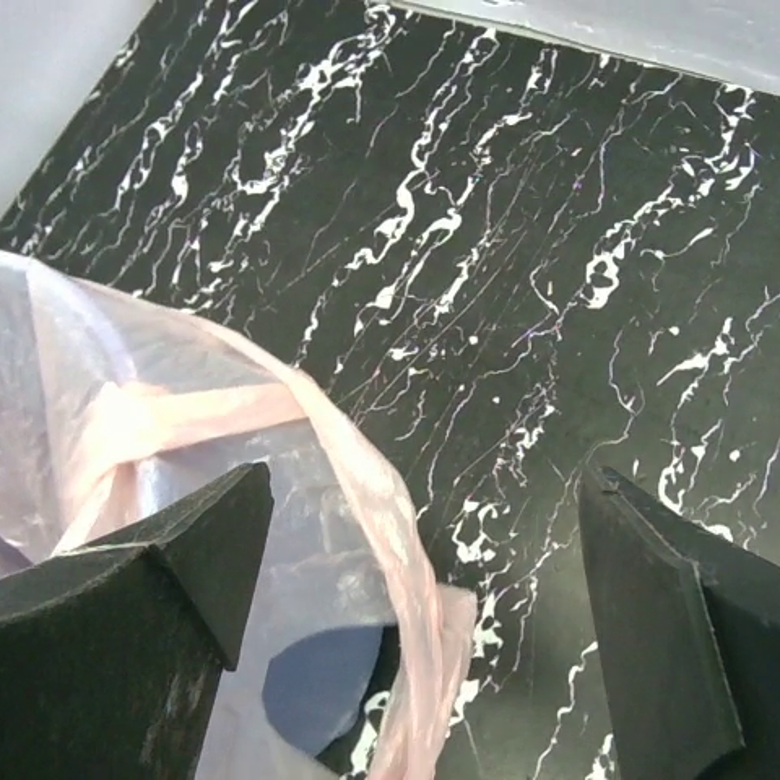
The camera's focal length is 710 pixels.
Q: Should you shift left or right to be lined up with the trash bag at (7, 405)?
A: The trash bag? left.
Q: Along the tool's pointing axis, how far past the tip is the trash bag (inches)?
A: It's 3.9 inches.
